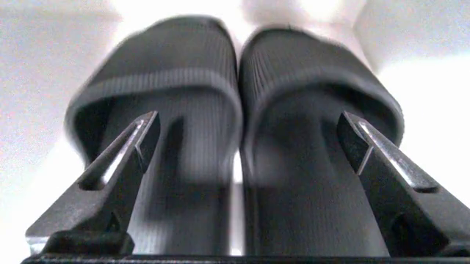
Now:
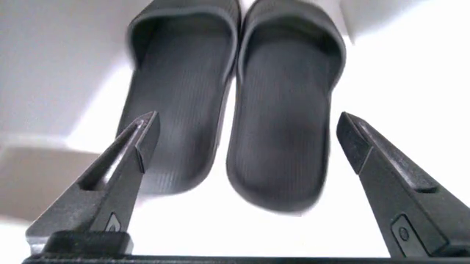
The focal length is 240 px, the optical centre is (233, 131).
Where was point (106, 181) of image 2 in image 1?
on the gripper
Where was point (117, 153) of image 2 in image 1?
on the gripper
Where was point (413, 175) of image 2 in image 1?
on the gripper
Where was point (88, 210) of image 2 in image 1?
on the gripper
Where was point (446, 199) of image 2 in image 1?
on the gripper
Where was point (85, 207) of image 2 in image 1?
on the gripper
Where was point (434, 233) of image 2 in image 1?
on the gripper
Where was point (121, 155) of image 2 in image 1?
on the gripper
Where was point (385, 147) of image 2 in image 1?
on the gripper
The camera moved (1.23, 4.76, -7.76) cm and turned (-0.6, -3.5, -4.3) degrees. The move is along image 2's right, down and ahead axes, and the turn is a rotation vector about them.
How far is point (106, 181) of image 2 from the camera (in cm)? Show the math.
In image 1: it moves with the camera, so can't triangulate
Estimated depth ≈ 7.7 cm
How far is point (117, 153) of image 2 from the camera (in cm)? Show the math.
In image 1: it moves with the camera, so can't triangulate
Estimated depth ≈ 8.7 cm
